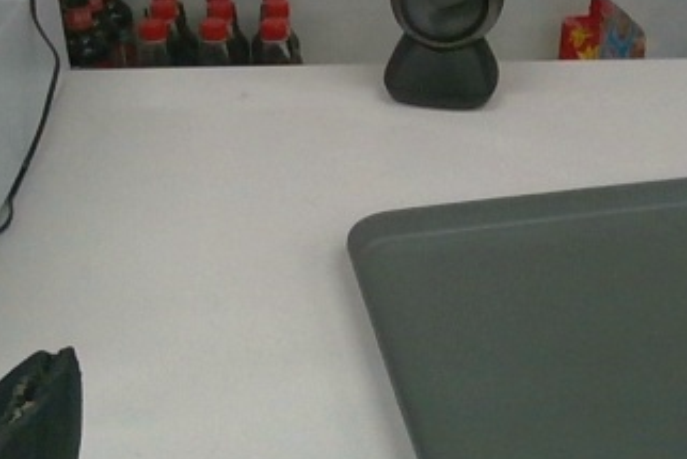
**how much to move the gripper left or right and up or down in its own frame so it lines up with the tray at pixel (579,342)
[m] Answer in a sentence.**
Aligning the claw with the tray at pixel (579,342) in the gripper frame takes 0.119 m to the right and 0.239 m down.

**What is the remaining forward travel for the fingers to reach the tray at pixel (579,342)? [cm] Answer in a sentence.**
The forward offset of the tray at pixel (579,342) from the gripper's fingertips along the gripper's pointing direction is 27.7 cm.

